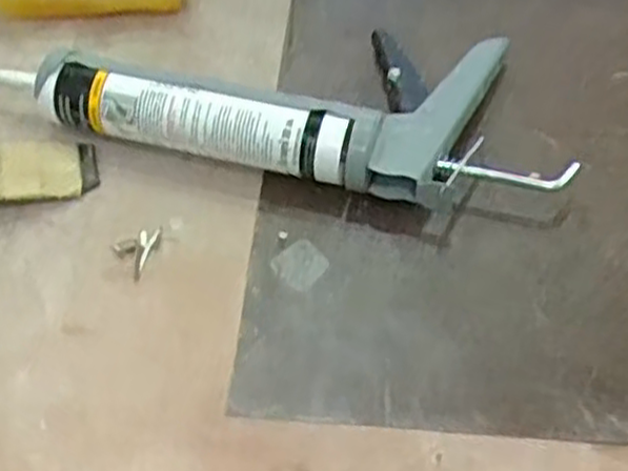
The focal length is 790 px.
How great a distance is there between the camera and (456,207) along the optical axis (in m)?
0.506

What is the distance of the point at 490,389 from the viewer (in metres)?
0.440

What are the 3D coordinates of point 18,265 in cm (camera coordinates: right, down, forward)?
(-19.1, 1.9, 51.0)

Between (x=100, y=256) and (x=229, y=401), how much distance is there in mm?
135

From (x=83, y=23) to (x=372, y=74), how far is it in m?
0.237

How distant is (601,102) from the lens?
55.1 cm

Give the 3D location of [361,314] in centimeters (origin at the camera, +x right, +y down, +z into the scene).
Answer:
(2.8, 4.7, 46.9)

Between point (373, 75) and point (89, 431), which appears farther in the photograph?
point (373, 75)

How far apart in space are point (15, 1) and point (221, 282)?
0.302 metres

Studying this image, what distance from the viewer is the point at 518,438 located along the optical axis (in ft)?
1.405

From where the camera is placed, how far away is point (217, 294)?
487 millimetres

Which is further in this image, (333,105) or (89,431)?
(333,105)

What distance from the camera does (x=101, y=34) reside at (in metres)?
0.620

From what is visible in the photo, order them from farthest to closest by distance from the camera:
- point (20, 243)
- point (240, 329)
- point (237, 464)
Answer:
point (20, 243) → point (240, 329) → point (237, 464)

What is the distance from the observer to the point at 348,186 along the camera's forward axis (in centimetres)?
50.1

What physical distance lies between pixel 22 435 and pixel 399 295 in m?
0.230

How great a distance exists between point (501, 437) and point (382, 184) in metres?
0.164

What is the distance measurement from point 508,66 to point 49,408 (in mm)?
377

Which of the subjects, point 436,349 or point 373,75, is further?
point 373,75

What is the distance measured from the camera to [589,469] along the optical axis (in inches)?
16.49

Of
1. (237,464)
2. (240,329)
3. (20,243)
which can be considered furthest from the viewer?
(20,243)

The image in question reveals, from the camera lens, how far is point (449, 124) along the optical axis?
51.0 cm

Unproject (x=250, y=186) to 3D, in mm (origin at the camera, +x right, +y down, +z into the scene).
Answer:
(-42, -32, 523)
